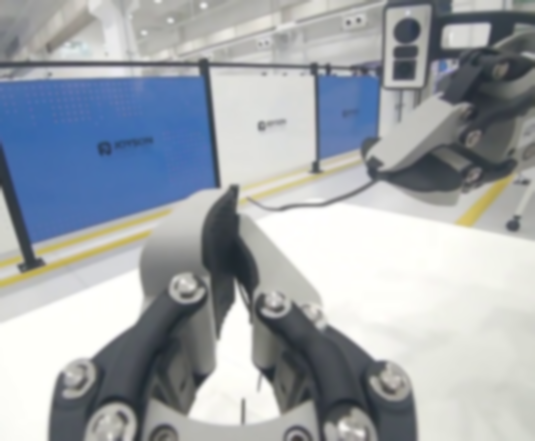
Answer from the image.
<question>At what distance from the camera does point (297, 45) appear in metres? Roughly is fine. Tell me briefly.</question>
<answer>Around 5.6m.</answer>
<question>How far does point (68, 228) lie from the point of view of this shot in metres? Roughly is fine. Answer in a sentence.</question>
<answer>It's about 1.9m away.</answer>
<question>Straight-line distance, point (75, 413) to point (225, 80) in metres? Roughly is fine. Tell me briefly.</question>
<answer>~2.7m</answer>
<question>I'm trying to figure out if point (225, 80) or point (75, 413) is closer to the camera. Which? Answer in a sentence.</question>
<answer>That's point (75, 413).</answer>
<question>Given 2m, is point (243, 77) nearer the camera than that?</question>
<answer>No.</answer>
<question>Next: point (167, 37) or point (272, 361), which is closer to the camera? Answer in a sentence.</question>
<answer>I'd say point (272, 361).</answer>
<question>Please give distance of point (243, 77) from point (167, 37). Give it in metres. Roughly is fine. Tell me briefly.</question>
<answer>Straight line: 4.1m.</answer>
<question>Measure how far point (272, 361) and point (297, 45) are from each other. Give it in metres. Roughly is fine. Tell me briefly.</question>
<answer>6.3m</answer>
